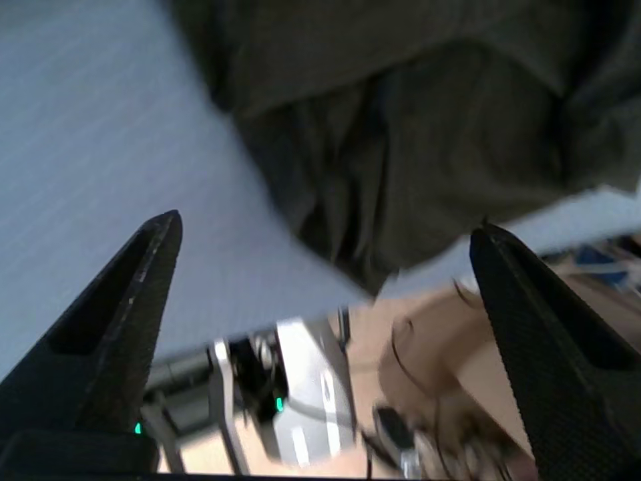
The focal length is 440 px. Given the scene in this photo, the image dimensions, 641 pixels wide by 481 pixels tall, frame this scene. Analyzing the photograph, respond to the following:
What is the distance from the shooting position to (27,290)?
15.3 cm

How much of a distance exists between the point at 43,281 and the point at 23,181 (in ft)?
0.14

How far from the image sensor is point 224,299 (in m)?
0.22

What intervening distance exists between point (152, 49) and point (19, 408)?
121mm

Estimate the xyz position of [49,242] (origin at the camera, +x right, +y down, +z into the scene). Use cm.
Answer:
(-9.8, 0.1, 14.8)

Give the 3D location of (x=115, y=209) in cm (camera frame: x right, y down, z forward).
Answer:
(-7.8, -1.2, 15.8)

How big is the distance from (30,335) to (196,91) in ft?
0.39

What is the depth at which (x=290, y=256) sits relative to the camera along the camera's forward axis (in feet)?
0.74

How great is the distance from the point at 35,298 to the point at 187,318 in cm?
7.3

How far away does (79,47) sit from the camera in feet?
0.41

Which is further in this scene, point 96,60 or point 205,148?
point 205,148

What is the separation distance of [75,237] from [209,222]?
0.179 ft

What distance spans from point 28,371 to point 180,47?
119 millimetres

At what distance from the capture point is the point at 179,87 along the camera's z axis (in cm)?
15.3

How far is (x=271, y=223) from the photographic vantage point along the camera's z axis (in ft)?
0.68

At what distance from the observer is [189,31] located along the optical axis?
0.14 m

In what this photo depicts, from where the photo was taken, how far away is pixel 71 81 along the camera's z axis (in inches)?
5.04

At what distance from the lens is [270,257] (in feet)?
0.71

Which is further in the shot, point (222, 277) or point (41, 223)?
point (222, 277)

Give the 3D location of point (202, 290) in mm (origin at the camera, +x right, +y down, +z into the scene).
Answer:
(-58, 24, 207)
